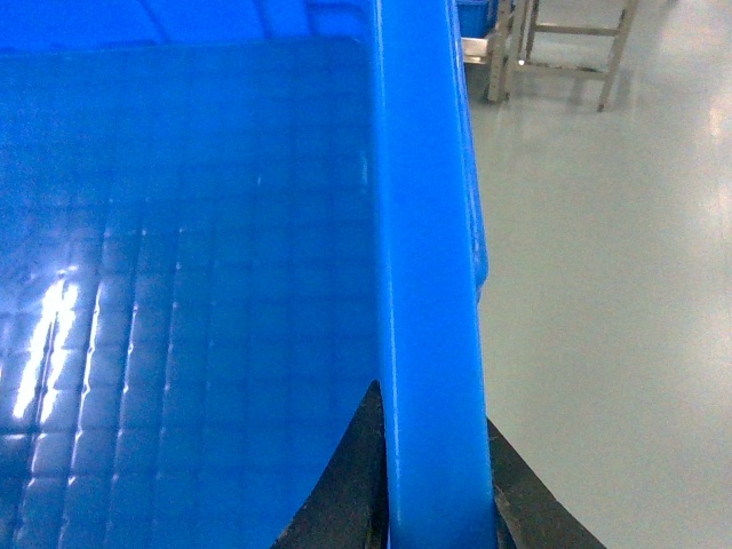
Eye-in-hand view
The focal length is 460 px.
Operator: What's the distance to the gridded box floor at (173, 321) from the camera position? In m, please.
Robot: Roughly 0.237 m.
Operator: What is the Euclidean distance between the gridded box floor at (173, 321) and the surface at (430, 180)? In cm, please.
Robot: Roughly 19.8 cm.
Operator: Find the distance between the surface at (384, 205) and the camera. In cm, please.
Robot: Roughly 8.0 cm.
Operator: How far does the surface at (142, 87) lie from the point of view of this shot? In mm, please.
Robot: Roughly 272 mm.
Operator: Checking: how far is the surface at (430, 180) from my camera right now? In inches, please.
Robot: Roughly 3.2 in.
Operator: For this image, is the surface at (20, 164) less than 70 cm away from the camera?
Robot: Yes.
